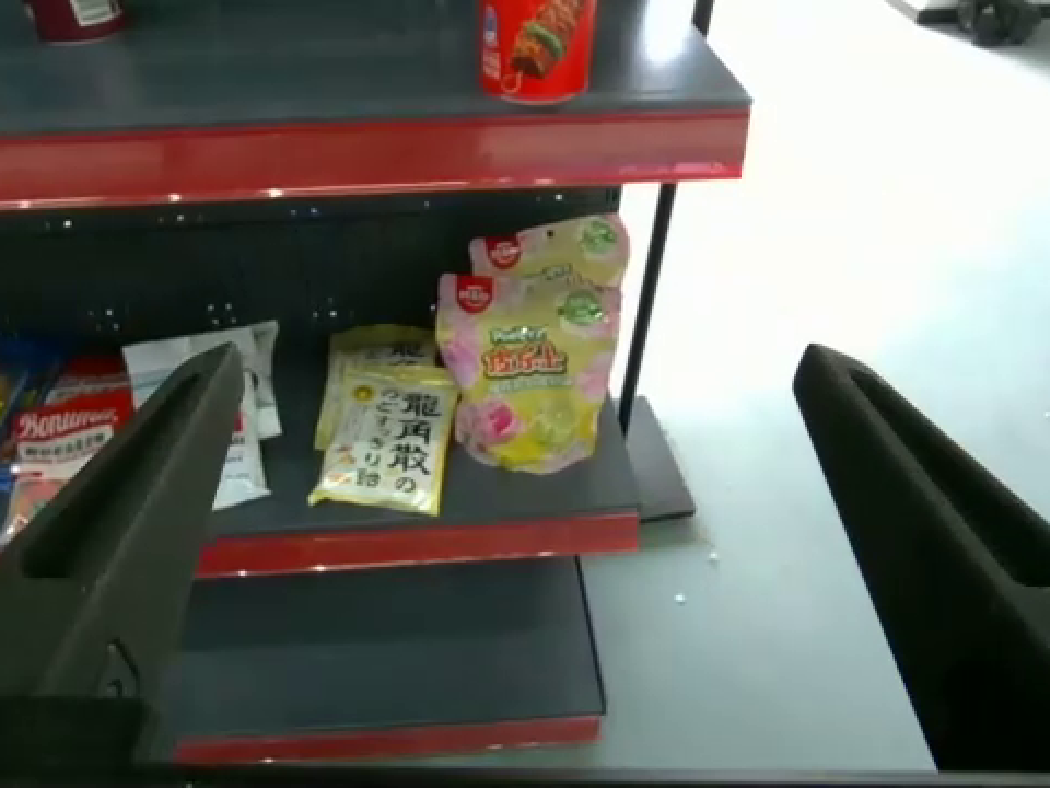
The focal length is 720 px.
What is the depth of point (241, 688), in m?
1.016
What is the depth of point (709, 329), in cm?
172.3
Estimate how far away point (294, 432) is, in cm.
79.7
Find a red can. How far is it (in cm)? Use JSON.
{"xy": [537, 31], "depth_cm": 38.9}
